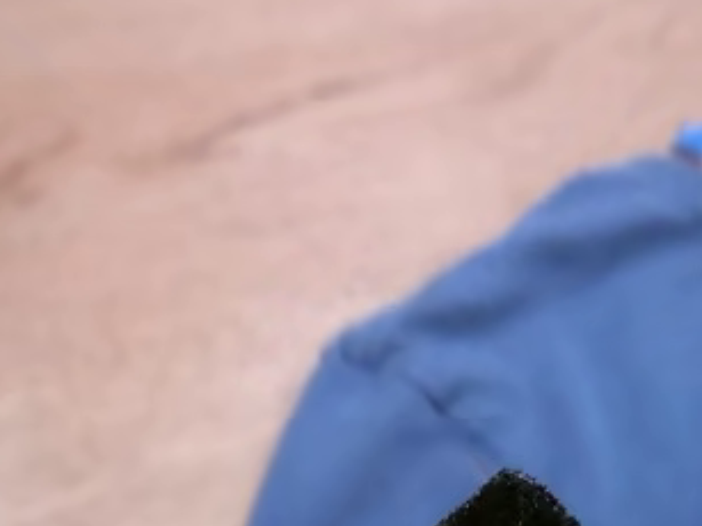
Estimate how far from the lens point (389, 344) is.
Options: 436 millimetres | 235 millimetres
235 millimetres

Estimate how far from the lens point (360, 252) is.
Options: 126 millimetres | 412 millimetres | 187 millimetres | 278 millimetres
278 millimetres

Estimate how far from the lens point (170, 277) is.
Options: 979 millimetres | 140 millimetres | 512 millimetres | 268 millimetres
268 millimetres

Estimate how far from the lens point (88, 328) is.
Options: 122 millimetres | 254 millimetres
254 millimetres

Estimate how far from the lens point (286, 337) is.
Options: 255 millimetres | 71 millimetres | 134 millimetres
255 millimetres

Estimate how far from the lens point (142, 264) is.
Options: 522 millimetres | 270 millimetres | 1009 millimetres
270 millimetres

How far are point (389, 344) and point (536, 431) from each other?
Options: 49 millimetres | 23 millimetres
49 millimetres

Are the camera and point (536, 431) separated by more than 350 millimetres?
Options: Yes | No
No

